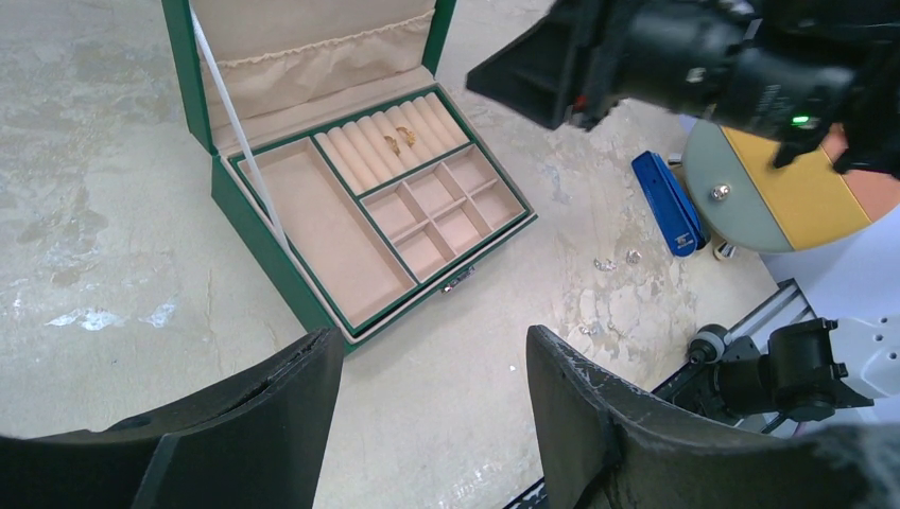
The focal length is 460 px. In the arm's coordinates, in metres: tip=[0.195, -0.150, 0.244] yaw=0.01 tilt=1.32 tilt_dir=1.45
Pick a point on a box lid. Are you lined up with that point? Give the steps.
Box lid: pixel (298, 50)
Where the gripper would land if lowered vertically: (307, 418)
Error right in the image ≈ -0.059 m
Error up in the image ≈ 0.238 m
Image right, in the arm's axes = (cos(yaw), sin(yaw)) = (cos(0.01), sin(0.01)) = (1.000, 0.010)
Image up, in the arm's axes = (-sin(yaw), cos(yaw)) = (-0.010, 1.000)
Move = error right × image right + error up × image up = -0.059 × (1.000, 0.010) + 0.238 × (-0.010, 1.000) = (-0.061, 0.237) m
Target = tip + move = (0.195, -0.150) + (-0.061, 0.237) = (0.134, 0.087) m
Length of the move = √((-0.061)² + 0.237²) = 0.245 m
Lined up (within 0.02 m)? 0.245 ≥ 0.02, so no
